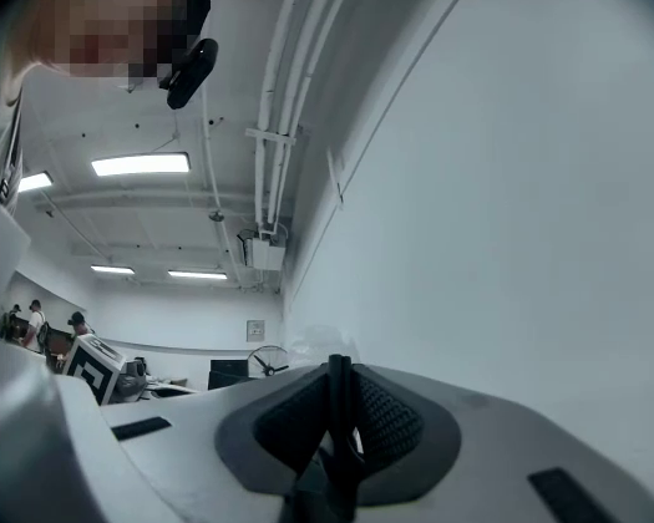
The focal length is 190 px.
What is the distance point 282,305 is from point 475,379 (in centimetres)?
530.2

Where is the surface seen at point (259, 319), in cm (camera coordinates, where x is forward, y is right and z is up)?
(499.2, -190.2, -159.5)

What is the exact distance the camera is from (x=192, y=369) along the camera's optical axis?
3730mm

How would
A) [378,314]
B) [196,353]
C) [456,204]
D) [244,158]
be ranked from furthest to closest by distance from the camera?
[196,353]
[244,158]
[378,314]
[456,204]

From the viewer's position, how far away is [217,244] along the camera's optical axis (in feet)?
12.321

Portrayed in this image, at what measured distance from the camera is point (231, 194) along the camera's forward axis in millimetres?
2714

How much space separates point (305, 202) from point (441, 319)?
8.186 feet

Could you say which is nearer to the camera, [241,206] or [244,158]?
[244,158]

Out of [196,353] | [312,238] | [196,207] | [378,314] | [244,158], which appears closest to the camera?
[378,314]

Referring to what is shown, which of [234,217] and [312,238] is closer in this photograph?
[312,238]

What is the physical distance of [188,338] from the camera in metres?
3.999

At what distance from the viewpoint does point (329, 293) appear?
132.7 cm

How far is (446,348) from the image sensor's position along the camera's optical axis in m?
0.390

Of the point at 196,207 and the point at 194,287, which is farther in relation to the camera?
the point at 194,287

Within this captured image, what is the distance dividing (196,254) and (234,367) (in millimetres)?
3149

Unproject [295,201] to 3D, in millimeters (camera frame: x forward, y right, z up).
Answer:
(2980, -505, 974)

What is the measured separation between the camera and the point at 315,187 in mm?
2028

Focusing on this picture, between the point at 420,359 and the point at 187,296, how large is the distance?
5686 mm

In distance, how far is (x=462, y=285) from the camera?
375 millimetres

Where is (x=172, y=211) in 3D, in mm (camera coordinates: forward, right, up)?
(2617, -2530, 861)

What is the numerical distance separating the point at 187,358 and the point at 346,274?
5.104 meters

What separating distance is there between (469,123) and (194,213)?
3.769m

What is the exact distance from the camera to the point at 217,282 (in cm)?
467.4
